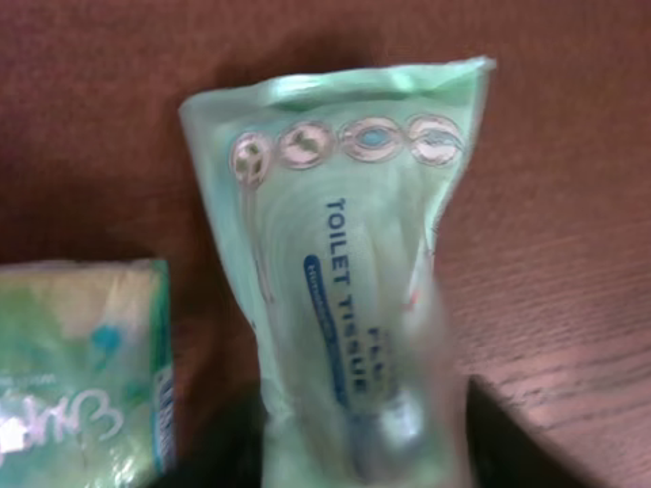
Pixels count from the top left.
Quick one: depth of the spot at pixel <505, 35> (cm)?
Depth: 15.3 cm.
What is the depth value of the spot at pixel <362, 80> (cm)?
11.7 cm or so.
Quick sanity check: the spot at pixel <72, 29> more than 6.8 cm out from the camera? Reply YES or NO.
YES
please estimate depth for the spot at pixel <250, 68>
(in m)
About 0.140 m from the camera.
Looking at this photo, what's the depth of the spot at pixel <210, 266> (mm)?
About 137 mm from the camera.
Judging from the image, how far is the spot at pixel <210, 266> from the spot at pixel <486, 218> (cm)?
I'd say 9.3 cm.
